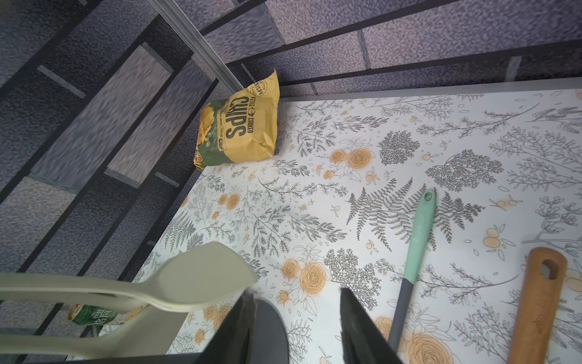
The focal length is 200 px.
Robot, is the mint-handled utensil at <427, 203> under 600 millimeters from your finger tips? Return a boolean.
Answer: True
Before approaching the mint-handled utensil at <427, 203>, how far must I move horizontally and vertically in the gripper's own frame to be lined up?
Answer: Right 167 millimeters, down 49 millimeters
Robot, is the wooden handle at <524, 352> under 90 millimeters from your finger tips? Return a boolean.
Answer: False
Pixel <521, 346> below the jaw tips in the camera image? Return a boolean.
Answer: True
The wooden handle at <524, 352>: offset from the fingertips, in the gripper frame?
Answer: Right 185 millimeters, down 98 millimeters, forward 29 millimeters
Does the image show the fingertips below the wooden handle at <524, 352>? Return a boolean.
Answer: False
